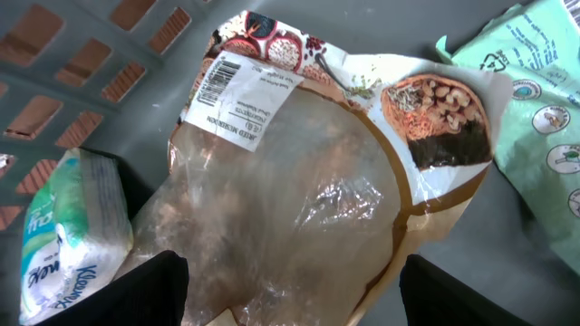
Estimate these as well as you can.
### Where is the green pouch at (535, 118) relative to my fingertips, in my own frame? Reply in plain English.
Along the gripper's own axes, the green pouch at (535, 118) is offset from the fingertips by 10.5 centimetres to the right, 3.5 centimetres up and 4.9 centimetres forward.

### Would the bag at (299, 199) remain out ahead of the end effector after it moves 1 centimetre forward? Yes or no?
Yes

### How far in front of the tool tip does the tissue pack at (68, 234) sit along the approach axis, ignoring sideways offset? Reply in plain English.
The tissue pack at (68, 234) lies ahead of the gripper tips, along the gripper axis, by 2.5 centimetres.

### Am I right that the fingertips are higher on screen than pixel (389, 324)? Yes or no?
Yes.

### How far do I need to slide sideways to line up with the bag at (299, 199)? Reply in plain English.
In the left-right direction, the bag at (299, 199) is displaced from the claw by 0.4 centimetres to the right.

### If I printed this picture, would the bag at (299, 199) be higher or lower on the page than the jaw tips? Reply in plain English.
In the picture, the bag at (299, 199) appears higher than the jaw tips.

